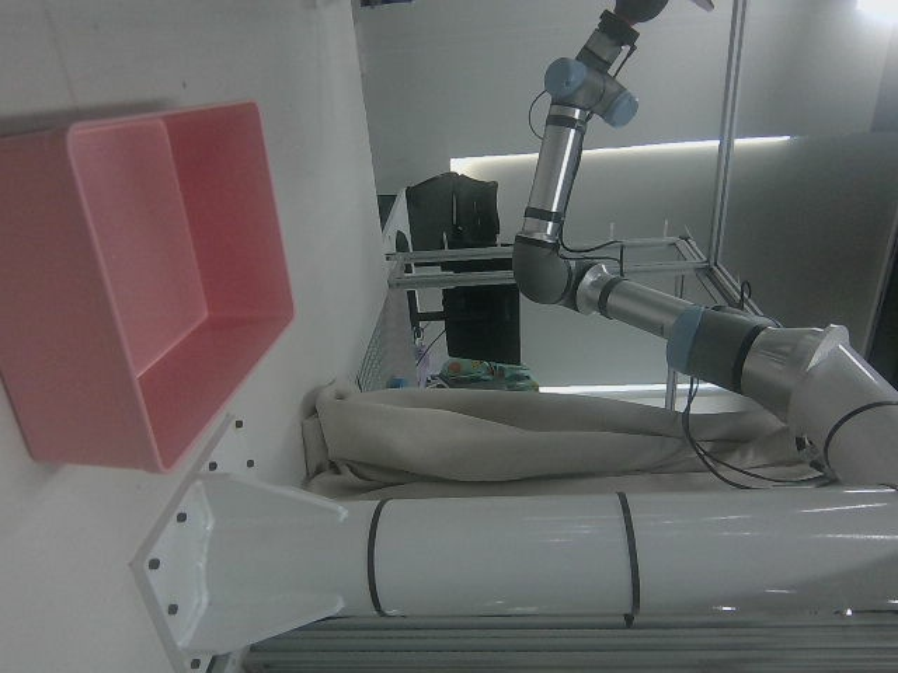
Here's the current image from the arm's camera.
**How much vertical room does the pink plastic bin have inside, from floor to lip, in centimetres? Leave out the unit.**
9.8

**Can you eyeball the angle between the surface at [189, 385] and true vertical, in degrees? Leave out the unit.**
2

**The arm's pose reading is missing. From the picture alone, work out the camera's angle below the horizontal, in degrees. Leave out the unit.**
5

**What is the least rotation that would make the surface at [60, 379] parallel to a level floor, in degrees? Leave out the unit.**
87

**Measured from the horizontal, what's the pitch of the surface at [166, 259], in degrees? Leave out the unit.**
1

